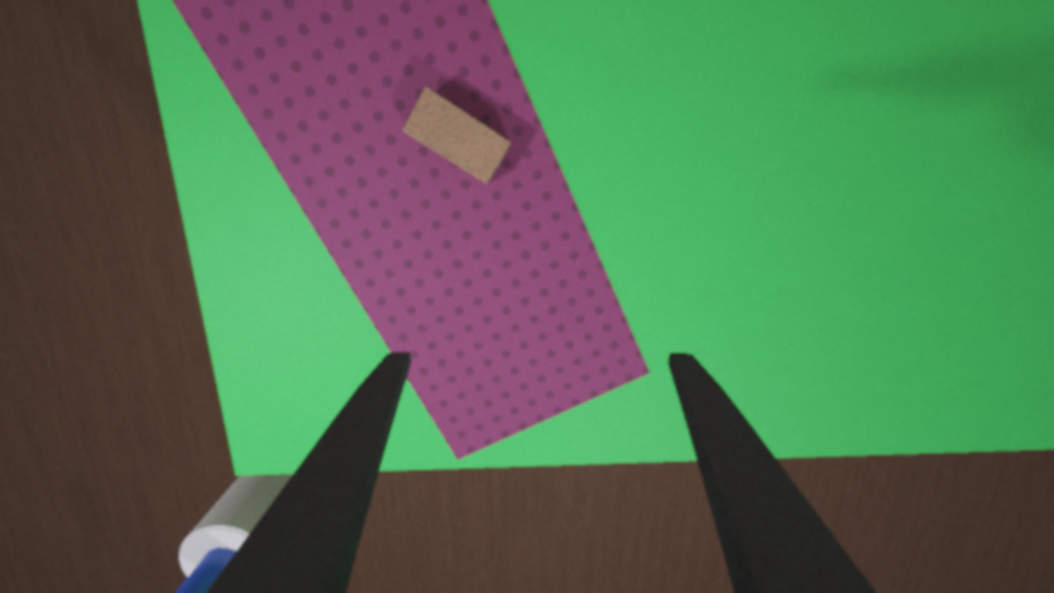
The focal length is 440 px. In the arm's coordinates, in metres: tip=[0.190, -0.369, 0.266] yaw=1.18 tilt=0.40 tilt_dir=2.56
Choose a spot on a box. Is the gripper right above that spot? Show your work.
Box: at (457, 135)
Going straight down, the gripper lands at: (513, 231)
Gap right in the picture ≈ -0.044 m
Gap up in the picture ≈ 0.080 m
Picture right, in the arm's axes = (cos(yaw), sin(yaw)) = (cos(1.18), sin(1.18)) = (0.381, 0.925)
Picture up, in the arm's axes = (-sin(yaw), cos(yaw)) = (-0.925, 0.381)
Move = gap right * picture right + gap up * picture up = -0.044 * (0.381, 0.925) + 0.080 * (-0.925, 0.381) = (-0.091, -0.010) m
Target = tip + move = (0.190, -0.369) + (-0.091, -0.010) = (0.099, -0.379) m
Distance to move = sqrt((-0.091)^2 + (-0.010)^2) = 0.092 m
Lined up (within 0.02 m)? 0.092 >= 0.02, so no
